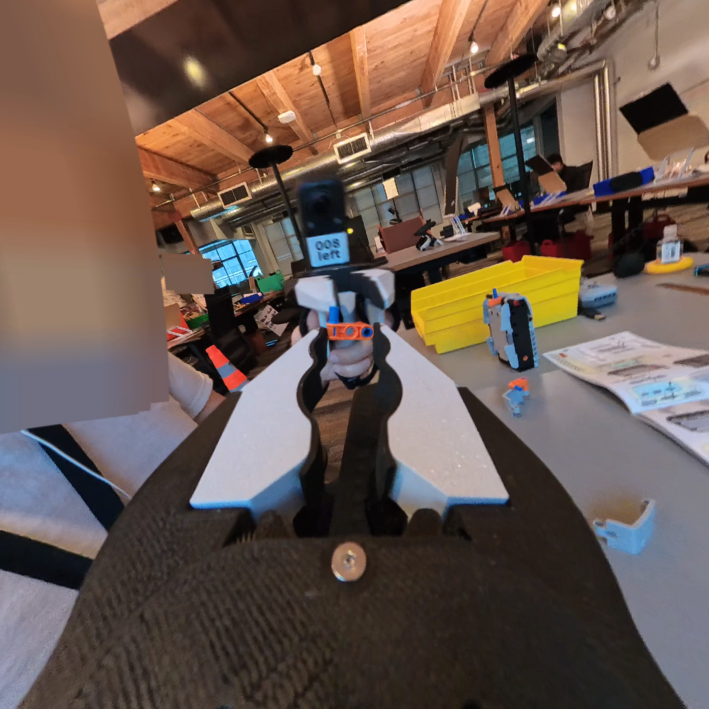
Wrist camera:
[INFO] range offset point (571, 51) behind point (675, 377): 177 inches
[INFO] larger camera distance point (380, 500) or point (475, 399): Point (380, 500)
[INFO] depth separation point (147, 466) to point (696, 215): 132 inches
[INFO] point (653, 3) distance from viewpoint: 174 inches
